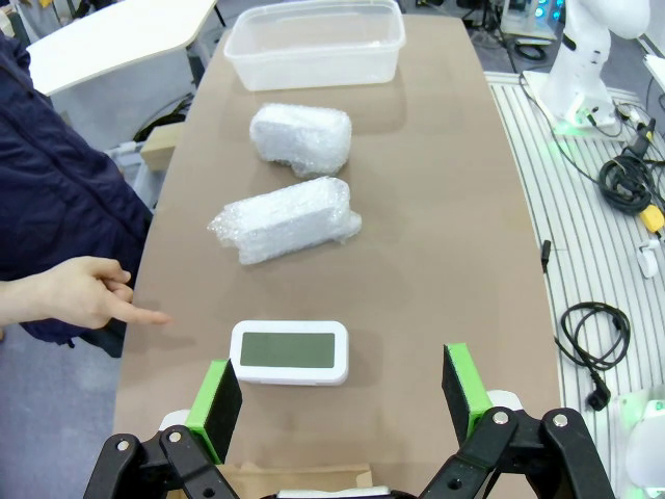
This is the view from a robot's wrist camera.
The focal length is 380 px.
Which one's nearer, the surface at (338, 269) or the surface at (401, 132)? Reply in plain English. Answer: Going with the surface at (338, 269).
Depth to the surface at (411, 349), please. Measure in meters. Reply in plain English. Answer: Looks like 0.448 metres.
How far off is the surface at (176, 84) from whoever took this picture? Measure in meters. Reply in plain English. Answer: That's 2.168 metres.
